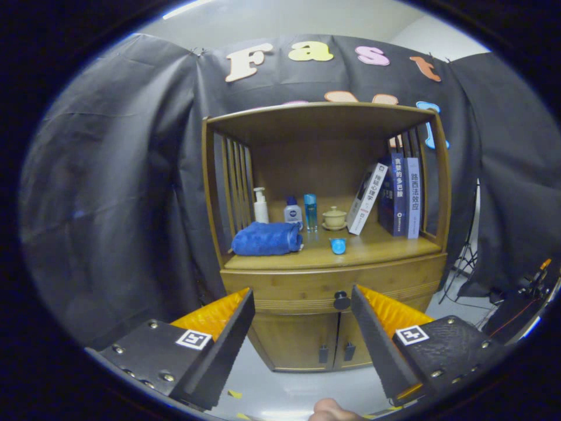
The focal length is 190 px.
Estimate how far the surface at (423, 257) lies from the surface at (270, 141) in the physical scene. 62.0 centimeters
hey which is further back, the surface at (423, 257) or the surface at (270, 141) the surface at (270, 141)
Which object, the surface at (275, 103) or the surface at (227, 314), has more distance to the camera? the surface at (275, 103)
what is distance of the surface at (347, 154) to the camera 66.8 centimeters
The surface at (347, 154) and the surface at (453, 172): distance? 60.2 centimeters
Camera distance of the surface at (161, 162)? 65.3 centimeters
